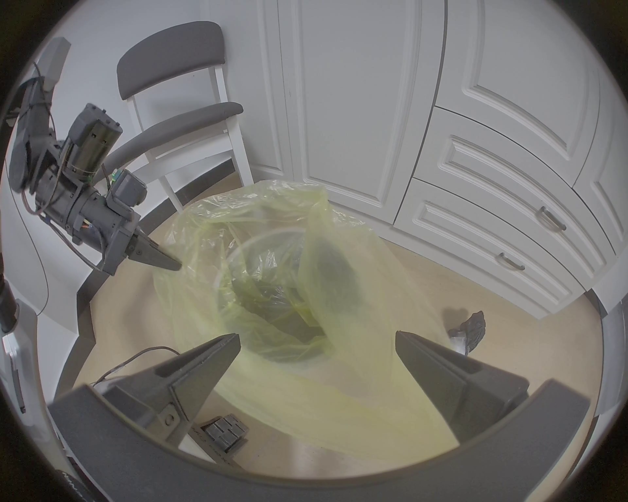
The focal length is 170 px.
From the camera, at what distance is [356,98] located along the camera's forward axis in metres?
0.313

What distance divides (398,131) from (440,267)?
463 mm

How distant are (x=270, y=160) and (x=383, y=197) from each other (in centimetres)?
45.6

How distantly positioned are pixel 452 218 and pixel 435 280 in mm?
215

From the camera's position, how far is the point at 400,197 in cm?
44.4

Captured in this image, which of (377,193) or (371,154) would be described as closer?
(371,154)

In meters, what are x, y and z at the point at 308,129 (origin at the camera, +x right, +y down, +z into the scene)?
(-0.015, -0.370, 0.442)

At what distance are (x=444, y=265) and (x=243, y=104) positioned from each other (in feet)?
3.064

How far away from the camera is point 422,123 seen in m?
0.278

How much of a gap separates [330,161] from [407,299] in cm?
48.2

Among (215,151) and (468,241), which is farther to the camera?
(468,241)

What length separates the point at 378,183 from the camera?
45.5cm

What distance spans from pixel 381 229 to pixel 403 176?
218 millimetres

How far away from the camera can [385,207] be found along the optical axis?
19.63 inches

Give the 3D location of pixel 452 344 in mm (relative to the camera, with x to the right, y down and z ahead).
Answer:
(338, 226, 306)

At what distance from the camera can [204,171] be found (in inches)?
32.10

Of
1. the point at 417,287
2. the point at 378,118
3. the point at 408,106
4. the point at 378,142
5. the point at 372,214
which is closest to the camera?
the point at 408,106

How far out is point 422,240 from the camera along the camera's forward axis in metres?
0.501

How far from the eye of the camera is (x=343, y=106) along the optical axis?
34.2 cm

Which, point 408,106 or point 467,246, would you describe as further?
point 467,246

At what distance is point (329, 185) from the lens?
565 mm

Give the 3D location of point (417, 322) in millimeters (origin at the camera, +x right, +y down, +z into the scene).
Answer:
(292, 197, 409)

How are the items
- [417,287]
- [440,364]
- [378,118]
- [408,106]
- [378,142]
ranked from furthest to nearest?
1. [417,287]
2. [378,142]
3. [378,118]
4. [408,106]
5. [440,364]
